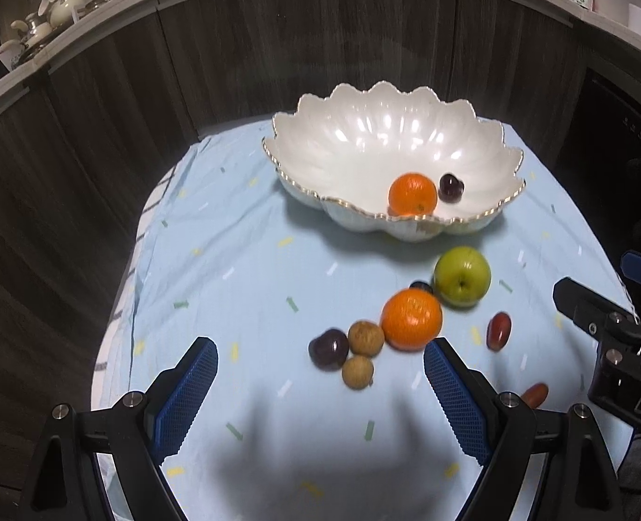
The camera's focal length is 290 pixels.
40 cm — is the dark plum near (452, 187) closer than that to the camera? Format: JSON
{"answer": true}
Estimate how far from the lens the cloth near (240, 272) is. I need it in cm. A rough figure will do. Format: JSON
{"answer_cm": 26}
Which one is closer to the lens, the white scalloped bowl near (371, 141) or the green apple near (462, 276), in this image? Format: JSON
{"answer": "green apple"}
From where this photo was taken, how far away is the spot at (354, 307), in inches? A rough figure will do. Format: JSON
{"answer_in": 9}
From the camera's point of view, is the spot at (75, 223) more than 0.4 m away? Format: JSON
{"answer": true}
